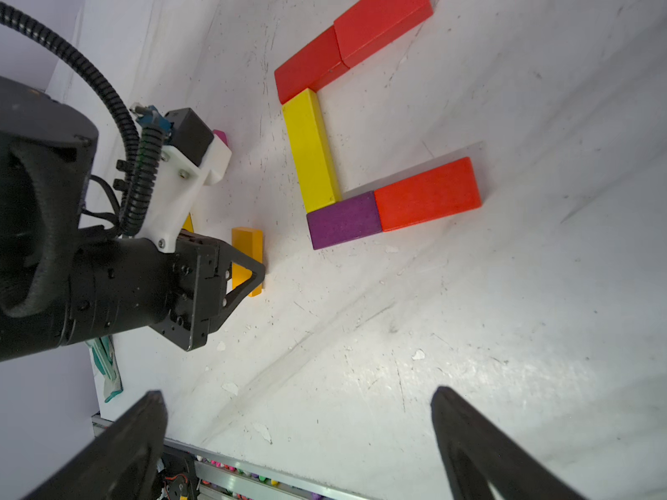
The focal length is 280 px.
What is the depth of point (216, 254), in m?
0.211
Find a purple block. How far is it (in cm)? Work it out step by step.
Pixel: (345, 221)
Opposite edges: (309, 229), (378, 211)
Apparent span = sqrt((378 - 309)^2 + (229 - 211)^2) = 71 px
True span ≈ 5.8 cm
Distance = focal length * true span / apparent span = 280 * 5.8 / 71 = 22.9 cm
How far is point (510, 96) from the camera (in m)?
0.164
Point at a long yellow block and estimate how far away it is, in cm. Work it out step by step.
Pixel: (309, 152)
Opposite edges: (298, 94), (324, 207)
Apparent span = sqrt((324 - 298)^2 + (207 - 94)^2) = 116 px
True span ≈ 9.1 cm
Distance = focal length * true span / apparent span = 280 * 9.1 / 116 = 22.0 cm
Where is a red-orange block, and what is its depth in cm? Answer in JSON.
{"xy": [427, 194], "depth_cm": 18.4}
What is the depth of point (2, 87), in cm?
11.9
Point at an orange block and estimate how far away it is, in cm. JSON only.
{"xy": [246, 242], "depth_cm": 28.0}
